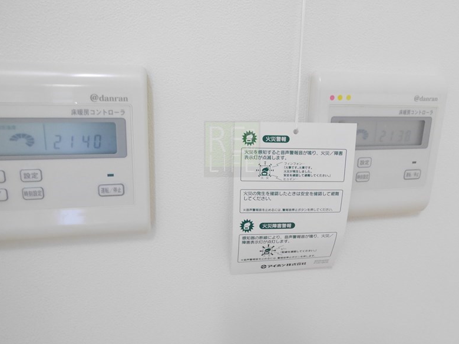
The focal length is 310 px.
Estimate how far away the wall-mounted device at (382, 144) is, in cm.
26.2
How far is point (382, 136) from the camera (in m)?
0.253
